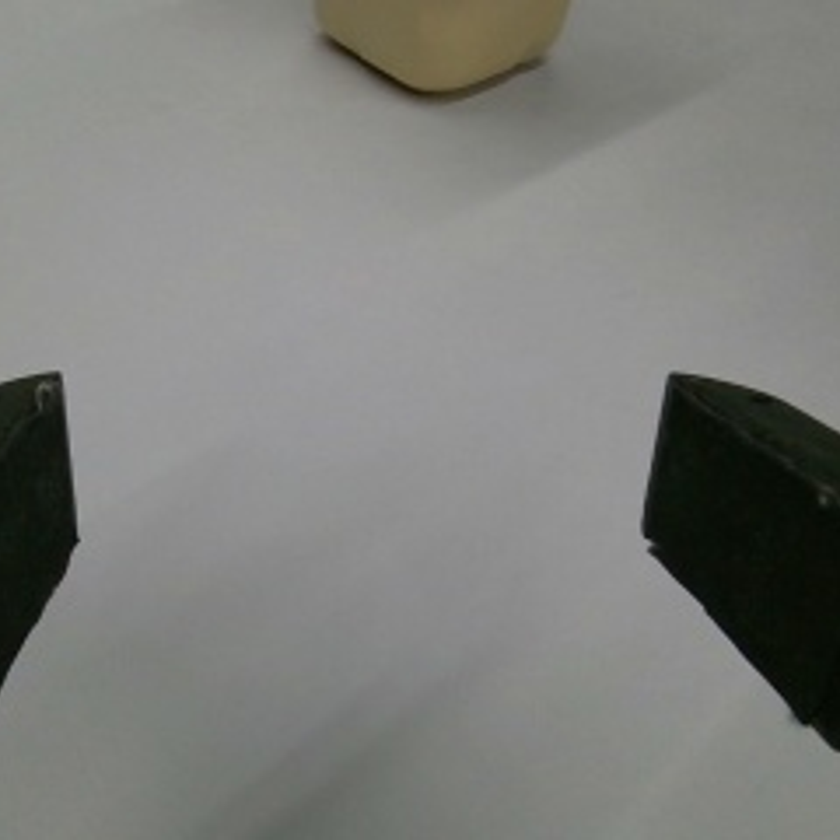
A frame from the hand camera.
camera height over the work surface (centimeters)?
15.3 cm
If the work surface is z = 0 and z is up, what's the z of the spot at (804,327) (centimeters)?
0.0 cm
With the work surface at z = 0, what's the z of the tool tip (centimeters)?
7.2 cm
